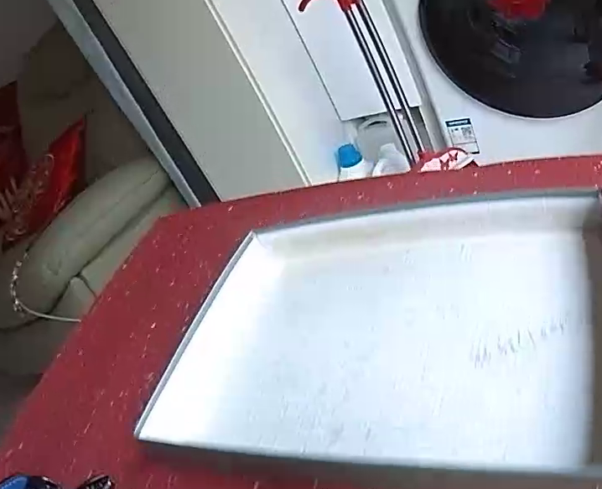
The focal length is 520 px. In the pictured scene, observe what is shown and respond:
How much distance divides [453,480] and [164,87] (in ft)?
3.768

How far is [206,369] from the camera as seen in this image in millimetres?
374

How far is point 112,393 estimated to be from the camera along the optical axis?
1.408ft

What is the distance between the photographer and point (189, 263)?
547mm

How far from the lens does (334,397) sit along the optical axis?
304mm

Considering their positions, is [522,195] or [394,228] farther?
[394,228]

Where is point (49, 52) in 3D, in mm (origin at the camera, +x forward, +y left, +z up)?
(1645, 898, 759)

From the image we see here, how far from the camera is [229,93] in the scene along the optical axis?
1.126 metres

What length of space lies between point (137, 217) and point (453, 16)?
0.901 metres

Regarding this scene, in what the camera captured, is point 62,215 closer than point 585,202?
No

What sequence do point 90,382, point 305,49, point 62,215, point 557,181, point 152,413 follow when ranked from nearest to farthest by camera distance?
point 152,413
point 557,181
point 90,382
point 62,215
point 305,49

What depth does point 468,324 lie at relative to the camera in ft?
1.003

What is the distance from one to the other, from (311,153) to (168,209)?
1.359 ft

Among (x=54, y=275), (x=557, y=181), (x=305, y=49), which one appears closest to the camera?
(x=557, y=181)

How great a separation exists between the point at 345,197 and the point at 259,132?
70.7cm

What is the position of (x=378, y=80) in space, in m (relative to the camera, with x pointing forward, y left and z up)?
(1.074, -0.157, 0.363)

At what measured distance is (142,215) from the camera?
1.305 meters

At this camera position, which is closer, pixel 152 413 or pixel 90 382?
pixel 152 413

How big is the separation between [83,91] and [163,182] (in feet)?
1.840

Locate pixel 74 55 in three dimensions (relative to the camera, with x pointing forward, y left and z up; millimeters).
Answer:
(1577, 762, 693)

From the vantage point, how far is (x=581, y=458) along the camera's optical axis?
0.671 feet

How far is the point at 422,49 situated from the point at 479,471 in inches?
45.86

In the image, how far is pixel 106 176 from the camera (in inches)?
50.92
